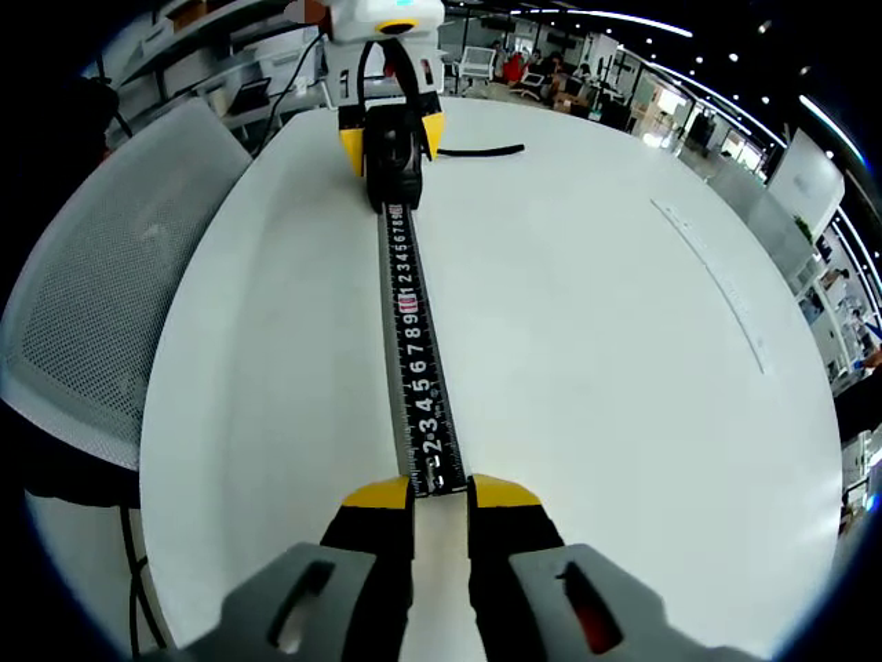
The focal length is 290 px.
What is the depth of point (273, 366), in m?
0.152
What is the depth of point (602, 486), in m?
0.131
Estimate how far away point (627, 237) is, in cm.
25.3
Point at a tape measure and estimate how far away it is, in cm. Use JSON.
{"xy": [427, 444], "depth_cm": 12.3}
